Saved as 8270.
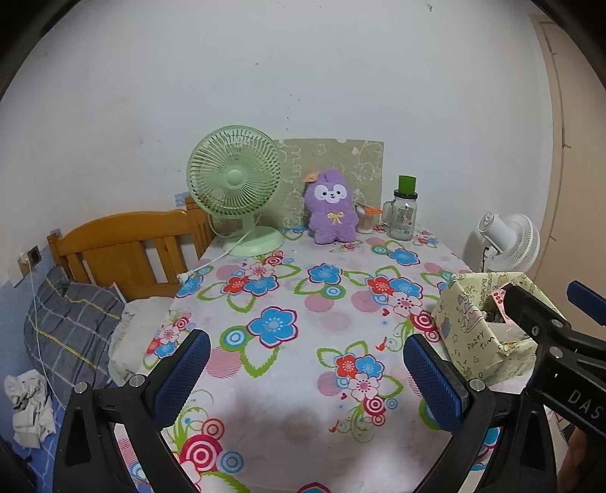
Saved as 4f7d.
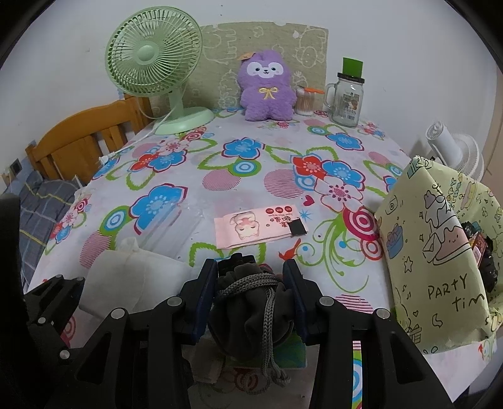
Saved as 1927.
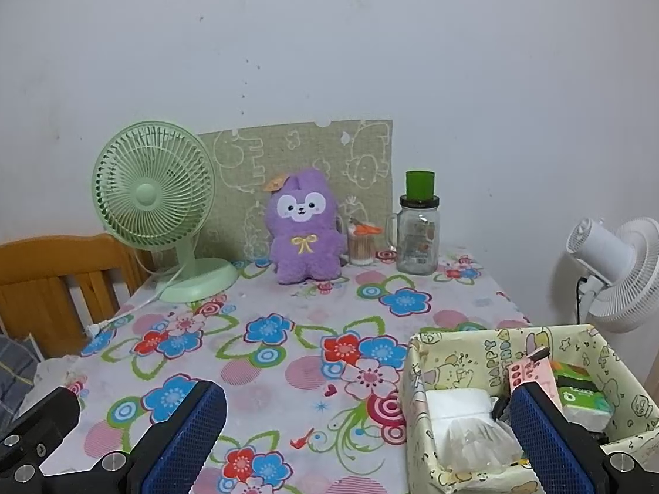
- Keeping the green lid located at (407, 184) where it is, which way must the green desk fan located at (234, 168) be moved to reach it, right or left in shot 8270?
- Right
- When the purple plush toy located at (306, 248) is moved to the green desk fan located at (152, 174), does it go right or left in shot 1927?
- Left
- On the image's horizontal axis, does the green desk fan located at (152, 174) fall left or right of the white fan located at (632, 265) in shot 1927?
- Left
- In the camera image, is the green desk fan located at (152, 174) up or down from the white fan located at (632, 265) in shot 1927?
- Up
